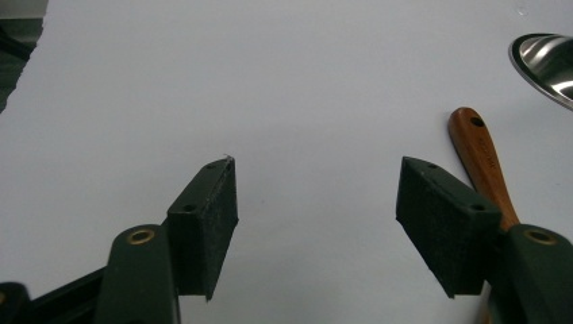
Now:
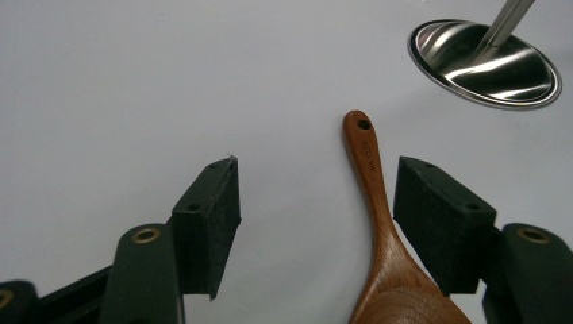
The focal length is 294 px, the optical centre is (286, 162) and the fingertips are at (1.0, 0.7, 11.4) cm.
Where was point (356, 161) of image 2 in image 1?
[471, 156]
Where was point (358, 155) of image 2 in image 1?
[475, 151]
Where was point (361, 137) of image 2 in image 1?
[475, 133]
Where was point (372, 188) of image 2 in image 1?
[493, 184]
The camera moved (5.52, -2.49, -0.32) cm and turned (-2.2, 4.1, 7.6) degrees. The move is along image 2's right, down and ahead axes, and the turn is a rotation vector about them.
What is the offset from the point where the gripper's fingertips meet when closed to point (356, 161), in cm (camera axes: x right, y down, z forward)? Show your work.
Match in image 1: (471, 156)
Lens distortion: small
Corrected for the turn = (471, 156) rotated by (2.2, -4.1, -7.6) degrees = (440, 123)
Disparity in x = 440 - 356 = 84 px
Pixels from centre = 440 - 286 = 154 px
Depth = (focal length * move right - pixels from centre * move ahead) / disparity = (294 * 5.52 - 154 * (-0.32)) / 84 = (1622.88 - (-49.28)) / 84 = 1672.16 / 84 = 19.9 cm
Right of the camera = (x - centre x) * depth / focal length = (356 - 286) * 19.9 / 294 = 4.7 cm
Down from the camera = (y - centre y) * depth / focal length = (161 - 162) * 19.9 / 294 = -0.1 cm
From the fingertips = (right, down, depth) - fingertips = (4.7, -0.1, 19.9) - (1.0, 0.7, 11.4) = (3.7, -0.8, 8.5) cm
Between the fingers? no
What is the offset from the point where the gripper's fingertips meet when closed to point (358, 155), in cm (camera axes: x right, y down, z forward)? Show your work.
Match in image 1: (475, 151)
Lens distortion: small
Corrected for the turn = (475, 151) rotated by (2.2, -4.1, -7.6) degrees = (444, 118)
Disparity in x = 444 - 358 = 86 px
Pixels from centre = 444 - 286 = 158 px
Depth = (focal length * move right - pixels from centre * move ahead) / disparity = (294 * 5.52 - 158 * (-0.32)) / 86 = (1622.88 - (-50.56)) / 86 = 1673.44 / 86 = 19.5 cm
Right of the camera = (x - centre x) * depth / focal length = (358 - 286) * 19.5 / 294 = 4.8 cm
Down from the camera = (y - centre y) * depth / focal length = (155 - 162) * 19.5 / 294 = -0.5 cm
From the fingertips = (right, down, depth) - fingertips = (4.8, -0.5, 19.5) - (1.0, 0.7, 11.4) = (3.8, -1.2, 8.1) cm
Between the fingers? no
